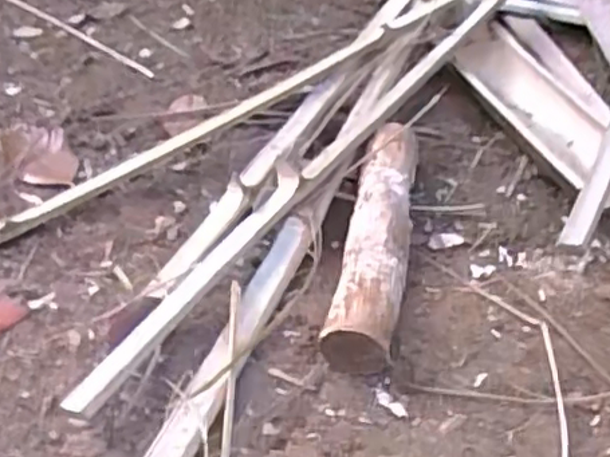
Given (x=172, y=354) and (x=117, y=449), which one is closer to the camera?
(x=117, y=449)

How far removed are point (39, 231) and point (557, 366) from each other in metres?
0.540

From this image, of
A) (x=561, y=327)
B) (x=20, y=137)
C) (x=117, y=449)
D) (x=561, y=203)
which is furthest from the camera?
(x=20, y=137)

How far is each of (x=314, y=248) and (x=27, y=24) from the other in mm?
719

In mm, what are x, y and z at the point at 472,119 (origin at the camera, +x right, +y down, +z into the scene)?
(216, -140, 985)

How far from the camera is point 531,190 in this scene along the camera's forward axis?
868 millimetres

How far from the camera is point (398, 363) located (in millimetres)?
696

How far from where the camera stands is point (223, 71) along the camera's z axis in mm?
1119

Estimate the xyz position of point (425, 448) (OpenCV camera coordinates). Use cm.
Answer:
(10.0, 18.2, 63.4)

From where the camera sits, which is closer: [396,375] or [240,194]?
[396,375]

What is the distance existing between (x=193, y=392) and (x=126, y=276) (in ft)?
0.584

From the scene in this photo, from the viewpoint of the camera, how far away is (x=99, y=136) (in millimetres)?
988

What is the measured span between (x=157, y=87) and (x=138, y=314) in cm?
43.4

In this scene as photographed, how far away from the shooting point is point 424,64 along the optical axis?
3.224 ft

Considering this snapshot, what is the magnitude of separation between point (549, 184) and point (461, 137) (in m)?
0.135

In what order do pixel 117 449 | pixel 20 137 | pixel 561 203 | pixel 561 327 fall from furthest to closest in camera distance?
pixel 20 137 > pixel 561 203 > pixel 561 327 > pixel 117 449

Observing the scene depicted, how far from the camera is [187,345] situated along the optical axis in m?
0.743

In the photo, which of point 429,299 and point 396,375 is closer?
point 396,375

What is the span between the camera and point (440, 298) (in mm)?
755

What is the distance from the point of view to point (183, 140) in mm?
950

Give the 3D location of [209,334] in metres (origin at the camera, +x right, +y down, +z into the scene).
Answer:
(-0.088, 0.100, 0.747)

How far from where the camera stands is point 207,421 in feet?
2.126

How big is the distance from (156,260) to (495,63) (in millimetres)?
500
